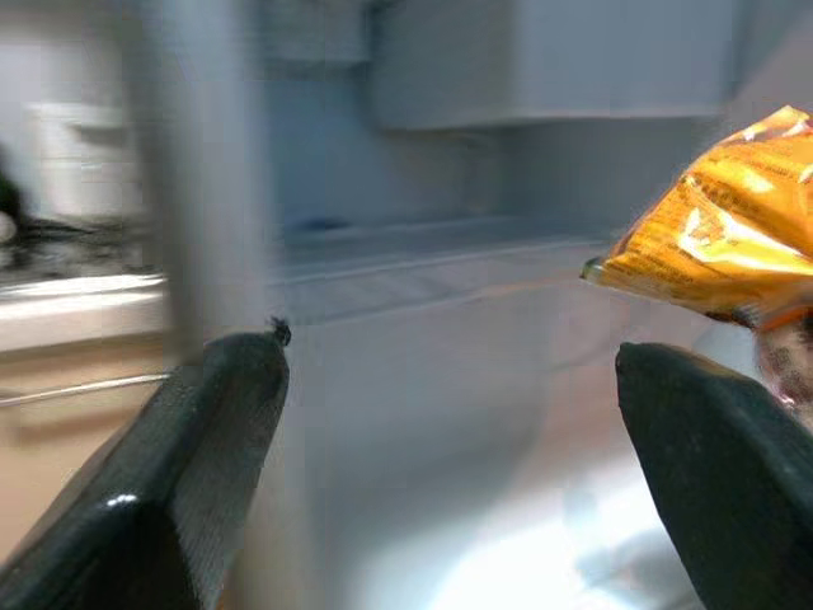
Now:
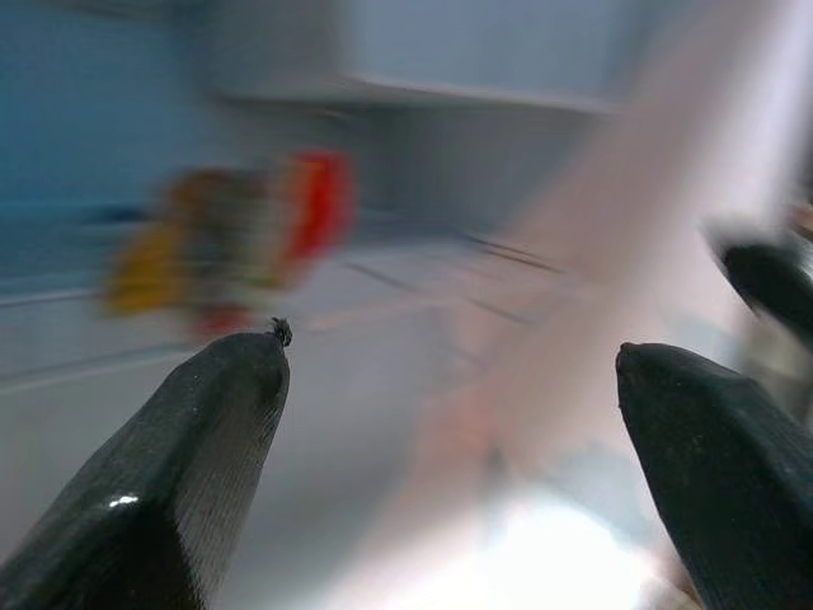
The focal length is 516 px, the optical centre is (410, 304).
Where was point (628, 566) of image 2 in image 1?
hidden
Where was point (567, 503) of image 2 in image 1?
hidden
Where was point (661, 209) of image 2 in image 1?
hidden
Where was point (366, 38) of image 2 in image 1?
[532, 89]
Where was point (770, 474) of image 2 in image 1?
on the gripper
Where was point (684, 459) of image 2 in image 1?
on the gripper
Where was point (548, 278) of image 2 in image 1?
hidden
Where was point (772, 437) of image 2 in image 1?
on the gripper
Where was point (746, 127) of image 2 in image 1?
out of view
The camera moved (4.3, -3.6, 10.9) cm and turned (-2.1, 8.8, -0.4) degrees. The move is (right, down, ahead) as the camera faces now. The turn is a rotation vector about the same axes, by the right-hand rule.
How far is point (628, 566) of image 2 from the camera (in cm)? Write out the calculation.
In image 1: hidden, so can't triangulate
Depth ≈ 32.9 cm
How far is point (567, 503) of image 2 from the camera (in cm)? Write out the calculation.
In image 1: hidden, so can't triangulate
Depth ≈ 37.9 cm
